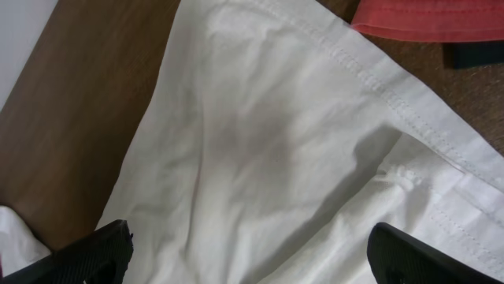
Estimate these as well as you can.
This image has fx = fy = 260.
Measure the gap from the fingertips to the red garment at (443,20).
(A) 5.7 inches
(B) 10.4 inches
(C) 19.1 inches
A
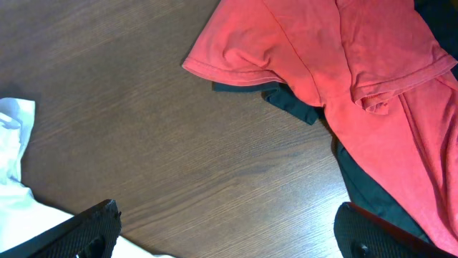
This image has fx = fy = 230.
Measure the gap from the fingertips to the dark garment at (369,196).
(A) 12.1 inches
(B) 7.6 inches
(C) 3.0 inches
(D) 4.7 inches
A
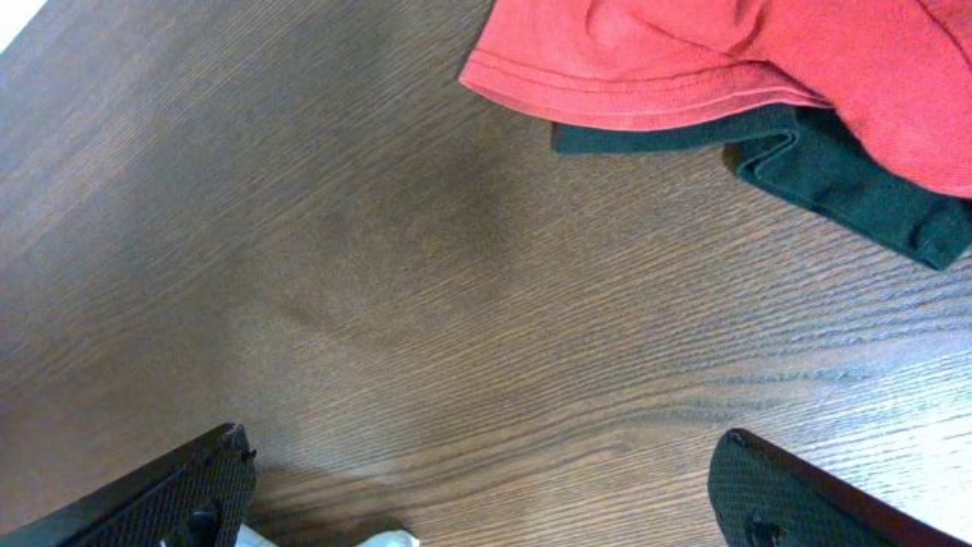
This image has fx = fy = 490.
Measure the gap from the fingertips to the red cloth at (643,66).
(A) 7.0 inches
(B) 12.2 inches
A
